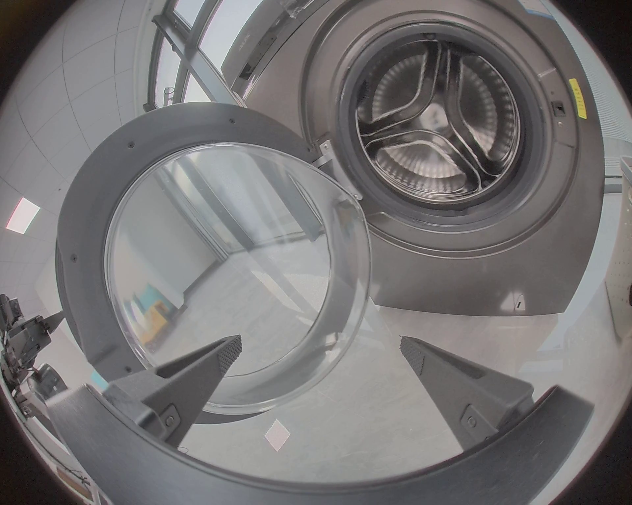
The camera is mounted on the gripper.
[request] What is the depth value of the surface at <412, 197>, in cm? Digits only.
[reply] 30.9
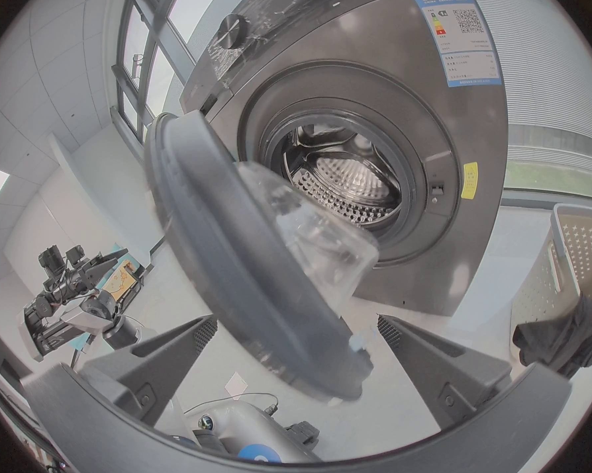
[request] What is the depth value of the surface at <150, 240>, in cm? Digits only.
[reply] 255.8
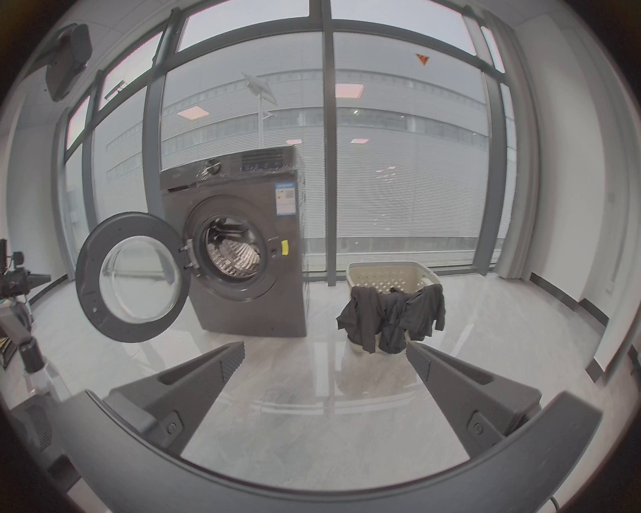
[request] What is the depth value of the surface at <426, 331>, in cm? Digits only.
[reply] 58.2
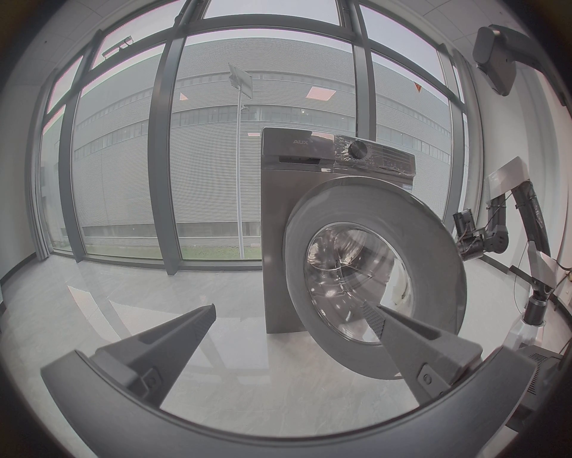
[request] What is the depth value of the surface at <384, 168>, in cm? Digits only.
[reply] 44.4
